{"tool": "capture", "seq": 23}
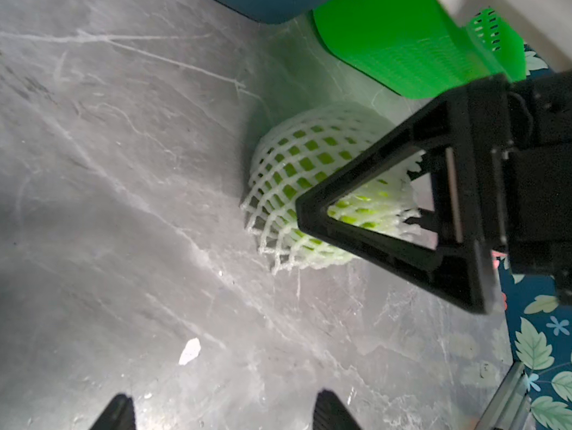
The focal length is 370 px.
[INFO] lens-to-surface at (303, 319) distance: 23.4 cm.
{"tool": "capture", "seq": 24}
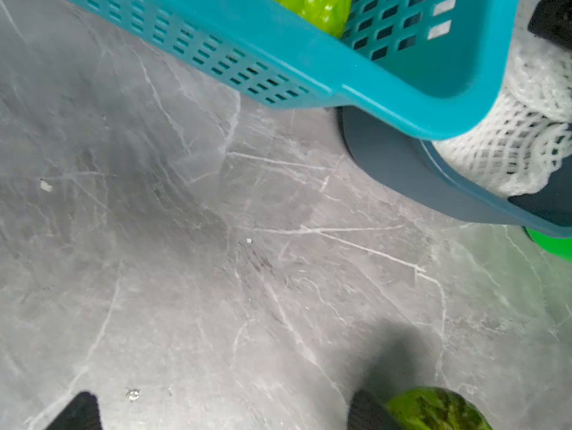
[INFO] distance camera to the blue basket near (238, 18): 9.5 cm.
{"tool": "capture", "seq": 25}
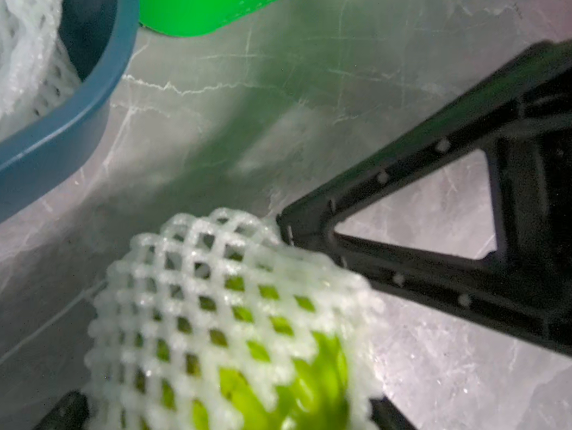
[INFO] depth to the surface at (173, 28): 16.0 cm.
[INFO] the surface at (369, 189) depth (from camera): 11.2 cm.
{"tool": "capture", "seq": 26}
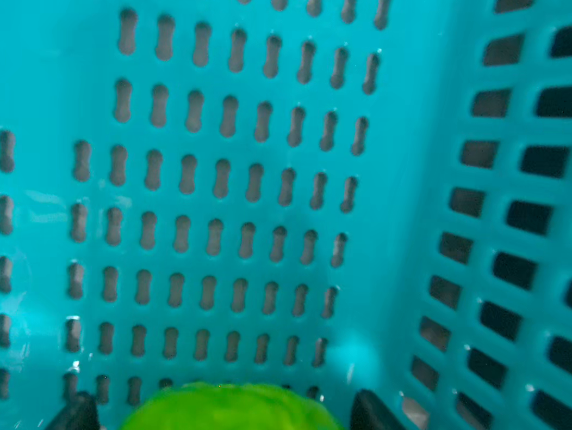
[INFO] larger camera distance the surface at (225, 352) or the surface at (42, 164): The surface at (225, 352).
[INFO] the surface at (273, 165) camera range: 9.7 cm.
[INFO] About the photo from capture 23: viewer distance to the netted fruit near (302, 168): 17.9 cm.
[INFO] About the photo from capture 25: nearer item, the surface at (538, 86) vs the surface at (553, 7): The surface at (538, 86).
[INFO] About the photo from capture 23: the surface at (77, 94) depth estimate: 13.5 cm.
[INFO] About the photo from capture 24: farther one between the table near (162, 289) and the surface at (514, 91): The surface at (514, 91).
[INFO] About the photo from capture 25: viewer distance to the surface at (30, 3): 10.3 cm.
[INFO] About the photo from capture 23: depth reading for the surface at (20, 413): 11.0 cm.
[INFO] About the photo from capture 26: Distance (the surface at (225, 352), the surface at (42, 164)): 6.8 cm.
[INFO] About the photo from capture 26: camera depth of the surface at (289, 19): 9.1 cm.
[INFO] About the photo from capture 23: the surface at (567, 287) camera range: 11.9 cm.
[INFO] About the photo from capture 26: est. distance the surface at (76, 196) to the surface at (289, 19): 6.8 cm.
